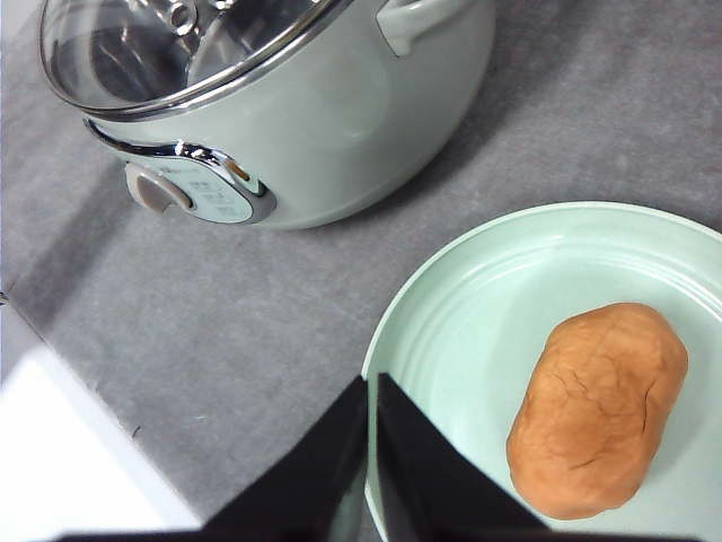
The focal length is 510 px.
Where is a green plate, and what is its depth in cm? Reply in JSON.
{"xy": [459, 338], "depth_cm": 27.0}
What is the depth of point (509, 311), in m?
0.265
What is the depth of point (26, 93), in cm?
58.0
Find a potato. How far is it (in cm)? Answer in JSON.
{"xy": [605, 384], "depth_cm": 18.7}
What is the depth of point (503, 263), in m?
0.270
